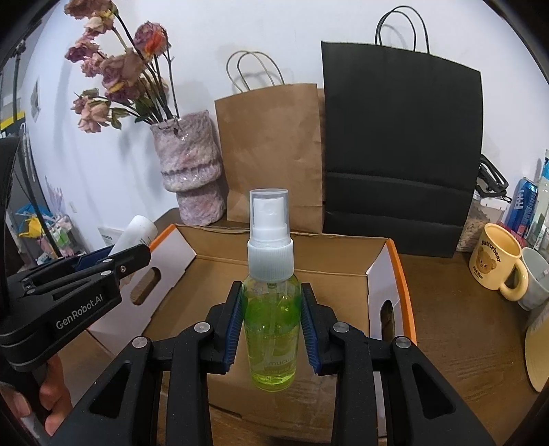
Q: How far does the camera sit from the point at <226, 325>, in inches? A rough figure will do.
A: About 3 inches.
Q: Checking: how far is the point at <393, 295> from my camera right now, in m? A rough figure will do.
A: About 0.18 meters.
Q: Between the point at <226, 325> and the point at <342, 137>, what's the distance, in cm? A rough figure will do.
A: About 27 centimeters.
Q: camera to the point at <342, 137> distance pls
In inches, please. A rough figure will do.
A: About 10 inches.
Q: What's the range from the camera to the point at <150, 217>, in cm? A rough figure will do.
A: About 66 centimeters.
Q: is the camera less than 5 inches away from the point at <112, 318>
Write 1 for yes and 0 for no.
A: 0
